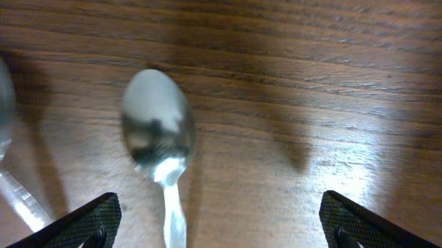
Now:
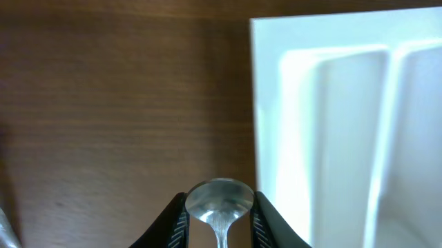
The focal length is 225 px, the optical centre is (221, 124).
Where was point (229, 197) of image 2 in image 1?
moved
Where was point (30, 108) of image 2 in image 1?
[79, 41]
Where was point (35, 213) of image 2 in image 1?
hidden
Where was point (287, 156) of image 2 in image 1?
out of view
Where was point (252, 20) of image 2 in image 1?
out of view
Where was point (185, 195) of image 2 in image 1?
on the gripper
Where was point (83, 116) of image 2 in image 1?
[177, 67]
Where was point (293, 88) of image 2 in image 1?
out of view
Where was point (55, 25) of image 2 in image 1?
out of view
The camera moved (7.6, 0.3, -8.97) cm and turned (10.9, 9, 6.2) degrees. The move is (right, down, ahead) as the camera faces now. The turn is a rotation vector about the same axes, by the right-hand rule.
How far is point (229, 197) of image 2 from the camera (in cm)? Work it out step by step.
In image 1: it moved, so can't triangulate
Depth ≈ 9.7 cm
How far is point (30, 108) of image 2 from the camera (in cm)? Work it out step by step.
In image 1: (79, 41)
Lens distortion: small
With the camera's turn undone = (79, 41) rotated by (-10.9, -9, -6.2) degrees = (25, 98)
Shift in y = 98 - 108 = -10 px
Pixels from centre = 98 - 124 = -26 px
Depth = (focal length × move down - pixels from centre × move ahead) / shift = (225 × 0.3 - (-26) × (-8.97)) / (-10) = (67.5 - 233.22) / (-10) = -165.72 / (-10) = 16.6 cm
